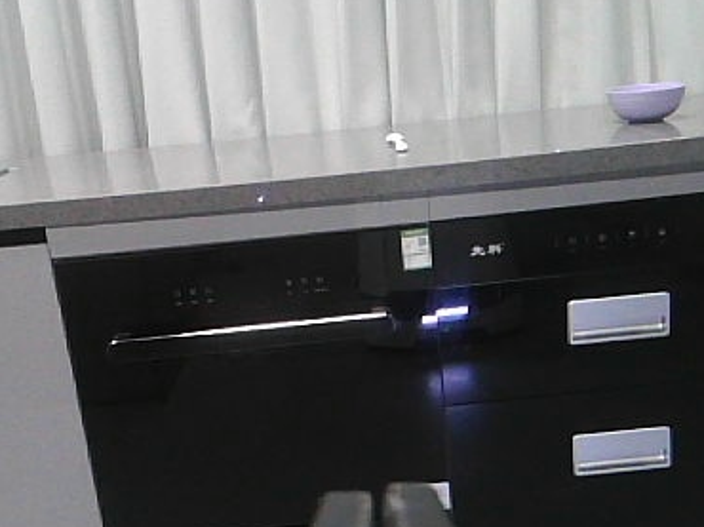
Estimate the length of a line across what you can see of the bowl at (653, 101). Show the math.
Actual span ~ 11.0 cm
Opposite edges: (612, 105), (680, 99)
Apparent span = sqrt((680 - 612)**2 + (105 - 99)**2) = 68 px
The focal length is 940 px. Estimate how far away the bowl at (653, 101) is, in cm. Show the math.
Distance = focal length * actual span / apparent span = 940 * 11.0 / 68 = 152.1 cm
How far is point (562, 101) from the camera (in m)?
2.017
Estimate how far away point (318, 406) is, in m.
1.522
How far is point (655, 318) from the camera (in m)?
1.502
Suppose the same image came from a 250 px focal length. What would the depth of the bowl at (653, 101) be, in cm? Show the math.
Distance = focal length * actual span / apparent span = 250 * 11.0 / 68 = 40.4 cm
